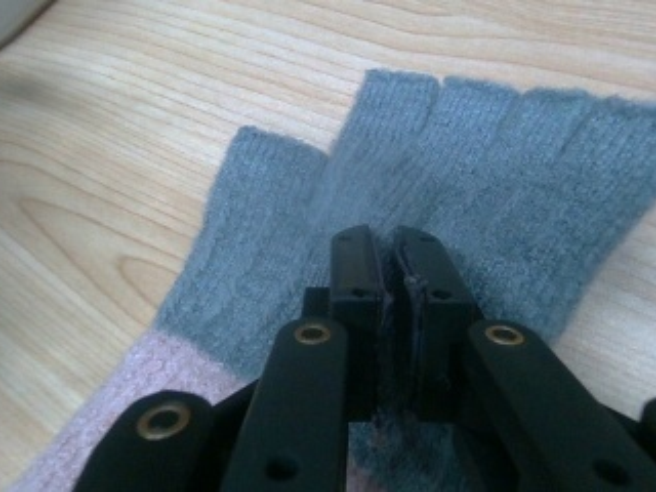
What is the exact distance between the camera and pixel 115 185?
0.493ft

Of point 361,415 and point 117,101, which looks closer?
point 361,415

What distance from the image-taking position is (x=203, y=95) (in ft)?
0.527

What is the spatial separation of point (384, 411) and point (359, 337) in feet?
0.054

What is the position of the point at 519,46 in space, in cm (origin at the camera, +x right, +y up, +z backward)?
(6.3, 6.6, -14.5)

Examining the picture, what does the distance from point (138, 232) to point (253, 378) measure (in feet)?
0.231

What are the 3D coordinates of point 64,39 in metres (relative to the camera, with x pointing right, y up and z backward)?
(-0.111, 0.087, -0.189)

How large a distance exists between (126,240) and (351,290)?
9.2 centimetres

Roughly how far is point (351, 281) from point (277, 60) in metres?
0.113

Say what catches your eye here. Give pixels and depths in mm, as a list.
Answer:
- ribbed knit glove (478,185): 98 mm

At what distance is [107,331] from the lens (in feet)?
0.419

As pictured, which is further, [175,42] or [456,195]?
[175,42]

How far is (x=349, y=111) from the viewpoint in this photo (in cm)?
14.3

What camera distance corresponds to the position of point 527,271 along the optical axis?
8.9 cm

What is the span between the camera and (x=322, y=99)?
5.89 inches

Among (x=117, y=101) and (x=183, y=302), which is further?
(x=117, y=101)

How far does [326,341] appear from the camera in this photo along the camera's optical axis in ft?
0.226

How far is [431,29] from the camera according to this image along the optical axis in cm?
15.4
